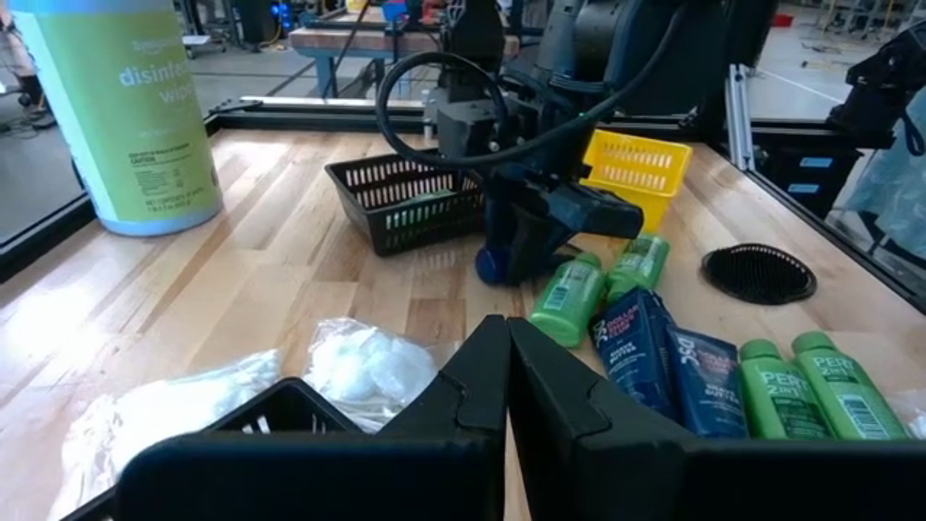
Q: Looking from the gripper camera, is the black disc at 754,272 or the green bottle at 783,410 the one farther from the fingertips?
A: The black disc
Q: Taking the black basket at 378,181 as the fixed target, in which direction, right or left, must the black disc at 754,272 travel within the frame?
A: Left
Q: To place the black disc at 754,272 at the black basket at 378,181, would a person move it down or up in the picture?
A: Up
